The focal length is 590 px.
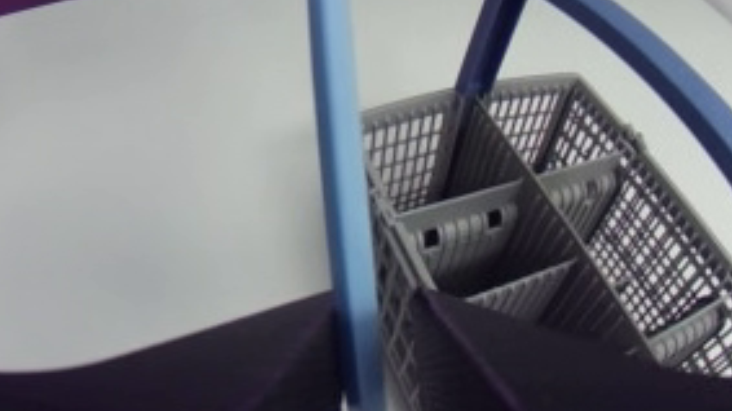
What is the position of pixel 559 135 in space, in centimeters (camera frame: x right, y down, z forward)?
(11.9, -4.2, 34.5)

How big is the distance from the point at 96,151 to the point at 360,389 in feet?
1.267

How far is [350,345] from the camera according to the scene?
9.4 centimetres

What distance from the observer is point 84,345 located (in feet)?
1.048

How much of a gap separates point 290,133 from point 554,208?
237mm

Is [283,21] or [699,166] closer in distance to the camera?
[699,166]

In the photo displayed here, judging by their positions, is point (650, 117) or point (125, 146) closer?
point (125, 146)

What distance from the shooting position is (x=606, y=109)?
0.308 metres

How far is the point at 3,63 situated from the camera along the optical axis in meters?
0.474

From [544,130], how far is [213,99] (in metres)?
0.264

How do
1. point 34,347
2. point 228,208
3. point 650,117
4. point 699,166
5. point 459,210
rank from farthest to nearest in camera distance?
point 650,117, point 699,166, point 228,208, point 34,347, point 459,210

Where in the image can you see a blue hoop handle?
(699, 122)

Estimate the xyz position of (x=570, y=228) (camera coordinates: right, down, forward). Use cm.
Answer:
(9.3, 1.2, 25.8)

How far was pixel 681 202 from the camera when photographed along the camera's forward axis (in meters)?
0.273

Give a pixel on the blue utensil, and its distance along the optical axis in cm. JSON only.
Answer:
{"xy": [350, 177], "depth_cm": 9.2}

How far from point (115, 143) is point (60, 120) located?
0.061 metres

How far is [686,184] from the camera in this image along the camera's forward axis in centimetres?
44.2

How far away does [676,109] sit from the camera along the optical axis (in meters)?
0.166

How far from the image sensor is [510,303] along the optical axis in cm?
26.0
